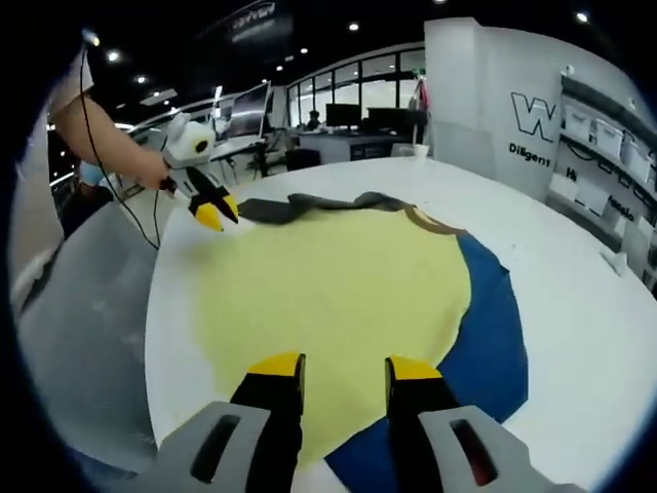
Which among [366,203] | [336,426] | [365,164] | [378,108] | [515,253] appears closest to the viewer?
[336,426]

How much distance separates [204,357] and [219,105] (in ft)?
23.328

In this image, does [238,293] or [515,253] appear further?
[515,253]

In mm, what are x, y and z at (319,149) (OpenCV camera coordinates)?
(-259, -1341, 2457)

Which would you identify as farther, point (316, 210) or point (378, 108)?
point (378, 108)

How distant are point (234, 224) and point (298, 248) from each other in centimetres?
18.0

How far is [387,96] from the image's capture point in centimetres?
317.2

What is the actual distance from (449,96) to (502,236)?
8.202 ft

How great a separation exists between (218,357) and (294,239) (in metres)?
0.219

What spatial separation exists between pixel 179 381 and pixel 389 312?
0.773ft

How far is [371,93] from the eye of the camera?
3428 mm

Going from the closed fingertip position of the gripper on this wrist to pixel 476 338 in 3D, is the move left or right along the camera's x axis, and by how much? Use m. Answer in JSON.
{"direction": "right", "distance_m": 0.128}

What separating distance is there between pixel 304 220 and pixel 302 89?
6575 mm

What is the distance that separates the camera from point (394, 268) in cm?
28.0

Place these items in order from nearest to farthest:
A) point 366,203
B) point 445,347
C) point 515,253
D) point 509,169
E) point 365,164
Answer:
point 445,347 < point 515,253 < point 366,203 < point 365,164 < point 509,169

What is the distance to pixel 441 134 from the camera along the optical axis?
3.190 ft

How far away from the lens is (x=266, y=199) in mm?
502

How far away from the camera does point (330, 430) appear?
126mm

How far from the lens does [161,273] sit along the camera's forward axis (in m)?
0.282

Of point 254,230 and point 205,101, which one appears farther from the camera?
point 205,101

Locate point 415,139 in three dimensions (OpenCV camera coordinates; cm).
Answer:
(92.5, -147.0, 230.3)

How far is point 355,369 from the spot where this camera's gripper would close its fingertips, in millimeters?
61

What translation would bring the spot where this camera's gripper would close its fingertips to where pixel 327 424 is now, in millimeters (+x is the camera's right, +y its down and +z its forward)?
(-21, 72, 3)

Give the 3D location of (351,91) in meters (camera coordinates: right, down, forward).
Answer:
(0.239, -3.643, 3.766)

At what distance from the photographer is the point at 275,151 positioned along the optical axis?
4.145 m

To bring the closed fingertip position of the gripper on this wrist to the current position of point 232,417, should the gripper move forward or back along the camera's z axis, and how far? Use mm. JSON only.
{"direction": "back", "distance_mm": 75}

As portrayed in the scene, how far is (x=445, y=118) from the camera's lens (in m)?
1.978
